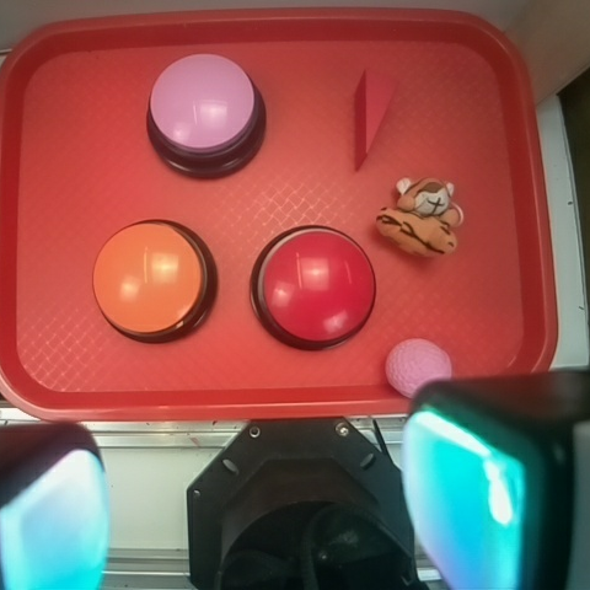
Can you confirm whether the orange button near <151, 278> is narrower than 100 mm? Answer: Yep
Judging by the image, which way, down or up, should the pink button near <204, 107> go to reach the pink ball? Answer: Down
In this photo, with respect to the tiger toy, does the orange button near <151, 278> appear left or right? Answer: Left
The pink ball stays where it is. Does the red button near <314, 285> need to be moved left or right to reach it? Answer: Right
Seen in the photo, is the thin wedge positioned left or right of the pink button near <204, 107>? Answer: Right
